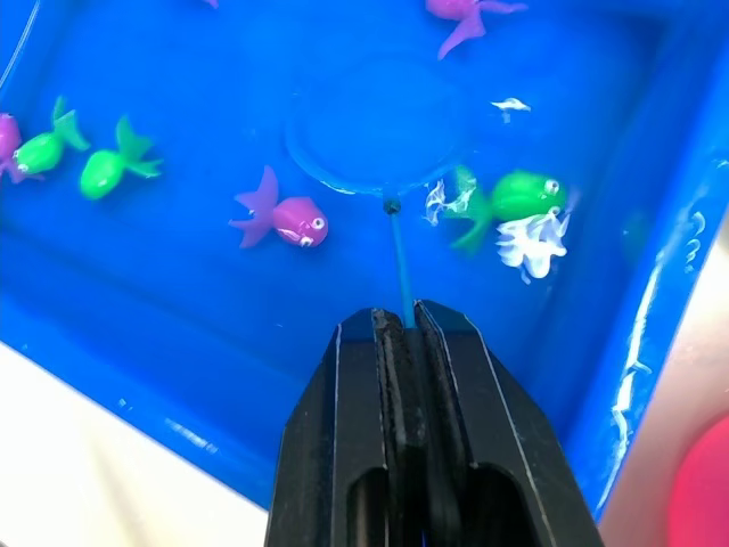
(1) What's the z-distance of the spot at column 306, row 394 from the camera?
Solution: 0.067 meters
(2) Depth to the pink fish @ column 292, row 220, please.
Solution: 0.159 meters
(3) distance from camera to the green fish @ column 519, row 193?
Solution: 0.149 meters
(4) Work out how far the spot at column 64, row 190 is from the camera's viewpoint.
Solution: 0.204 meters
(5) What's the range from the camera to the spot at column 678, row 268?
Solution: 0.093 meters
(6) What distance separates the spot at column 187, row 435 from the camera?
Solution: 0.105 meters
